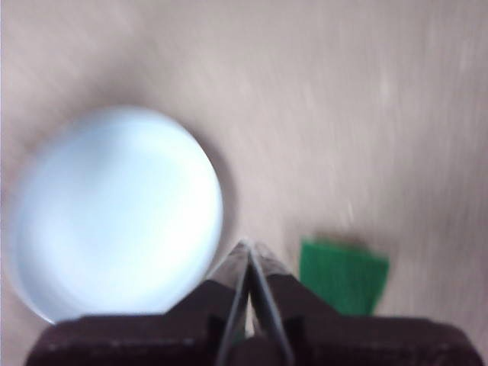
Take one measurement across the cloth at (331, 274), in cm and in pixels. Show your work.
Real size ≈ 6.5 cm
Edge pixels: (299, 269), (386, 283)
Size in pixels = √((386 − 299)² + (283 − 269)²) = 88 px
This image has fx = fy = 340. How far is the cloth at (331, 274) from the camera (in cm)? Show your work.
Depth = focal length × real size ÷ size in pixels = 340 × 6.5 ÷ 88 = 25.1 cm
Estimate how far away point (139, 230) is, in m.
0.324
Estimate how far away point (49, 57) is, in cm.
42.3
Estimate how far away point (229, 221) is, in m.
0.322
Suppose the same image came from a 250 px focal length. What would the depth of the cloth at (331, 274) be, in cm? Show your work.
Depth = focal length × real size ÷ size in pixels = 250 × 6.5 ÷ 88 = 18.5 cm
